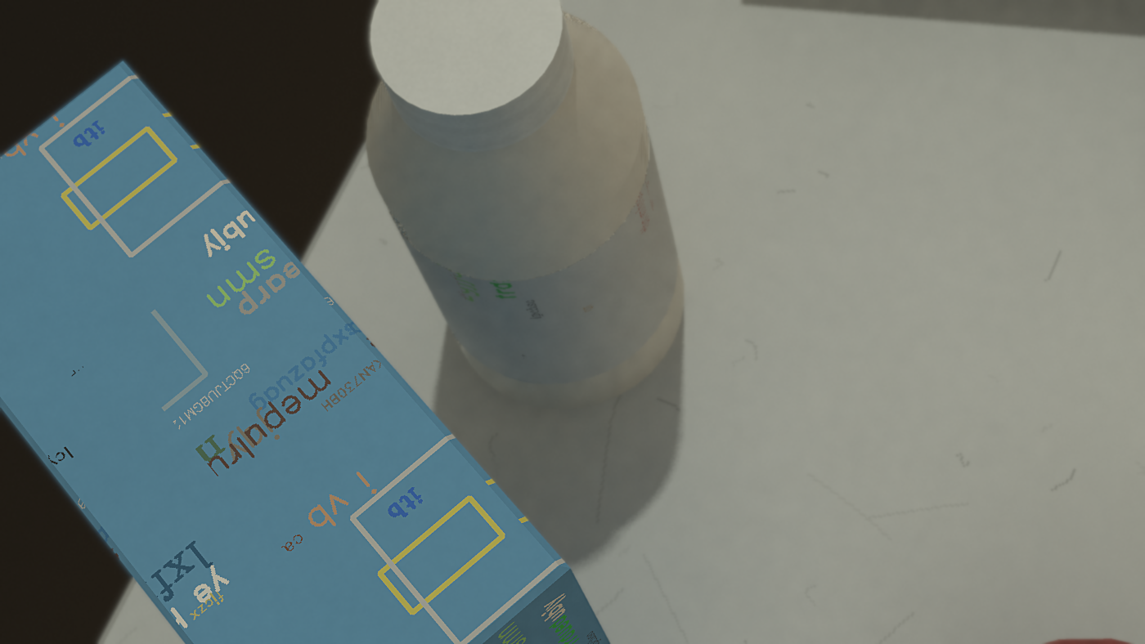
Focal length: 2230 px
(1) what depth is the bottle seen at column 526, row 194 at
Reply in plain English.
Solution: It's about 357 millimetres away.
(2) What is the depth value of the point at column 532, row 76? Reply in plain English.
Solution: I'd say 337 millimetres.
(3) Tell me which of the point at column 662, row 171 and the point at column 217, row 310 sits nearer to the lens. Reply in plain English.
Solution: The point at column 217, row 310.
(4) Would the point at column 271, row 275 be more than 500 millimetres from the camera in this shot?
Solution: No.
(5) Estimate the distance from the camera to the point at column 573, row 370. Reply in plain English.
Solution: Close to 417 millimetres.
(6) Depth to the point at column 542, row 400, please. Reply in plain English.
Solution: I'd say 434 millimetres.
(7) Measure how far the point at column 662, row 171 and the bottle seen at column 526, row 194 are from each other. Reply in plain English.
Solution: I get 100 millimetres.
